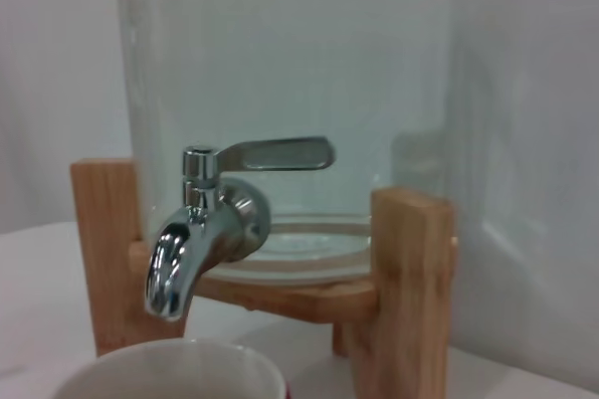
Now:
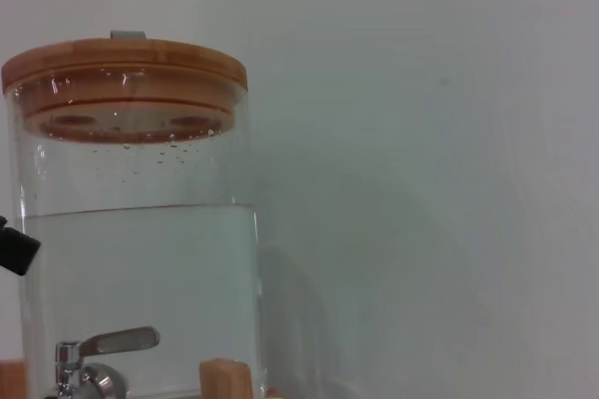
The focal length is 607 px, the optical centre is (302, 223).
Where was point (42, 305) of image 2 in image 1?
[156, 91]
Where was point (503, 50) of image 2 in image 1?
out of view
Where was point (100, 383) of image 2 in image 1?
[236, 205]
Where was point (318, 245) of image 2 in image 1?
[511, 34]
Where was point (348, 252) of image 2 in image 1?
[558, 46]
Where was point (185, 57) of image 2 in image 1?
out of view
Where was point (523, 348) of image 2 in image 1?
out of view
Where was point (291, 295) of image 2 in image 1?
[460, 103]
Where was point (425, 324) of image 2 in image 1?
out of view
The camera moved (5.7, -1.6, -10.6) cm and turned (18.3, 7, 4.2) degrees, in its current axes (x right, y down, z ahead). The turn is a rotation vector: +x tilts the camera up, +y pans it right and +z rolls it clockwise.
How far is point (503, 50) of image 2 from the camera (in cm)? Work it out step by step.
In image 1: out of view, so can't triangulate
Depth ~ 40.3 cm
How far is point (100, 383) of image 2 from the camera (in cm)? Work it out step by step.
In image 1: (236, 205)
Lens distortion: small
Corrected for the turn = (236, 205) rotated by (-18.3, -7, -4.2) degrees = (160, 414)
Shift in x = 160 - 100 = 60 px
Pixels from centre = 160 - 302 = -142 px
Depth = (focal length * move right - pixels from centre * move ahead) / shift = (607 * 5.7 - (-142) * (-10.6)) / 60 = (3459.9 - 1505.2) / 60 = 1954.7 / 60 = 32.6 cm
